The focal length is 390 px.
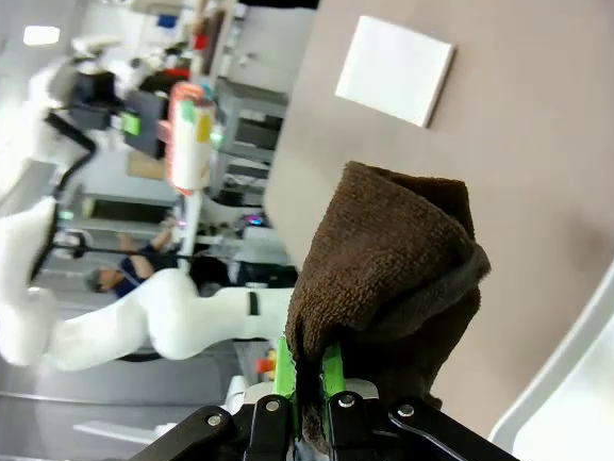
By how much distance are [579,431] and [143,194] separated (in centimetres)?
541.7

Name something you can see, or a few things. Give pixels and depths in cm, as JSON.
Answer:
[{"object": "cloth", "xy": [391, 291], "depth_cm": 11.6}]

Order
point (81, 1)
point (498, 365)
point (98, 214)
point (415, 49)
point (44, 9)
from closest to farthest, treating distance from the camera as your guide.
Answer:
1. point (498, 365)
2. point (415, 49)
3. point (44, 9)
4. point (81, 1)
5. point (98, 214)

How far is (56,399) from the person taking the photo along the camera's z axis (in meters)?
2.495

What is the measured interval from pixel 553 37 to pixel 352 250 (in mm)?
325

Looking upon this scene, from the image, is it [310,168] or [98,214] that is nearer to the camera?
[310,168]

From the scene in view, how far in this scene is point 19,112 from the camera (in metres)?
2.890

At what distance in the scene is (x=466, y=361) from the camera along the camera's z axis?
13.69 inches

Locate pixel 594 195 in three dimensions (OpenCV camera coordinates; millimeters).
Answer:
(227, -30, 246)

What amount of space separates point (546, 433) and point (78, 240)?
7.741ft

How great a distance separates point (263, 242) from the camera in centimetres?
230.3

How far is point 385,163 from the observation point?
1.671 ft

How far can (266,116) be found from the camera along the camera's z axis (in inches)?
95.44

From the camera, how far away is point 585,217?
0.253 meters

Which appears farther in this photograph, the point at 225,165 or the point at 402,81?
the point at 225,165

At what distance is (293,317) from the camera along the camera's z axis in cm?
12.7

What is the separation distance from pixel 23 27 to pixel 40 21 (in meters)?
0.427

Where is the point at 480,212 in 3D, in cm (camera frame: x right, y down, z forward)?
(17.1, -1.9, 35.8)
